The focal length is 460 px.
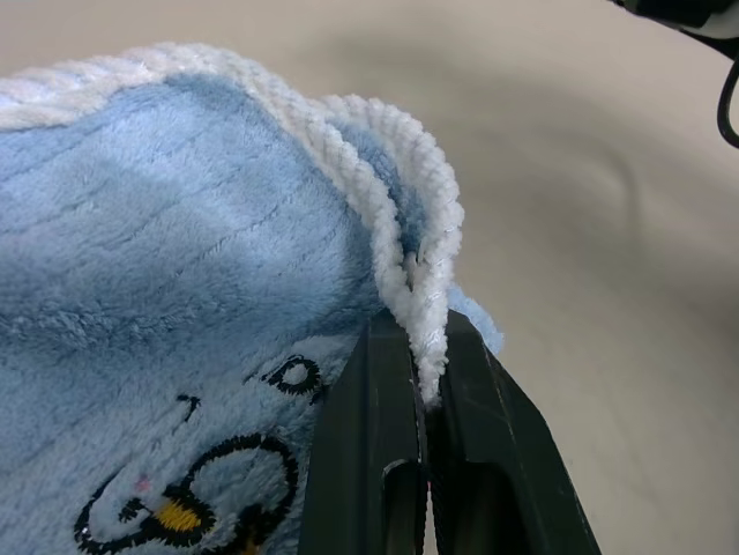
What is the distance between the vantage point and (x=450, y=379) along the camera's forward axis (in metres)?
0.07

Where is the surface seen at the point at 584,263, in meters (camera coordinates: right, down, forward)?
(0.090, -0.007, 0.189)

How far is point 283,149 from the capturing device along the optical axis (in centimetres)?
11.0

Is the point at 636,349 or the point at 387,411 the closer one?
the point at 387,411

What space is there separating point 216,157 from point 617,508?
0.474ft

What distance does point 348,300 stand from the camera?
0.10 metres

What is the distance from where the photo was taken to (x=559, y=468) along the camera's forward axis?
2.34 inches

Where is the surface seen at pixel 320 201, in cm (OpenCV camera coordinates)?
(-1.1, -1.8, 10.5)

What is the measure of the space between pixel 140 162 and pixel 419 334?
7.7cm

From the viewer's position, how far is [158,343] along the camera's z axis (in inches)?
3.62

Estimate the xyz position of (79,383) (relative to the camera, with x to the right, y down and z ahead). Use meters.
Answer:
(-0.057, 0.020, 0.088)

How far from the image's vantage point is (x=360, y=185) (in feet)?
0.34

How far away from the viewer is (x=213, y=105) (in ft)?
0.37

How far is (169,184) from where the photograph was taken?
0.338 ft

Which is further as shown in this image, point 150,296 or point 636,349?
point 636,349

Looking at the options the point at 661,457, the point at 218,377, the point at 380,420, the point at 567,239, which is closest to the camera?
the point at 380,420

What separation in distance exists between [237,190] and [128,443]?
0.06 meters

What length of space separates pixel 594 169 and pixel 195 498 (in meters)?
0.24

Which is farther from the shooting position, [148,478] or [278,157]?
[278,157]

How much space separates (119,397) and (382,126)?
8.1cm

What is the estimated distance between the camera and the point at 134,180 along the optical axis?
10.1cm

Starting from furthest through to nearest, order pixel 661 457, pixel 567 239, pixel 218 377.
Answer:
pixel 567 239, pixel 661 457, pixel 218 377
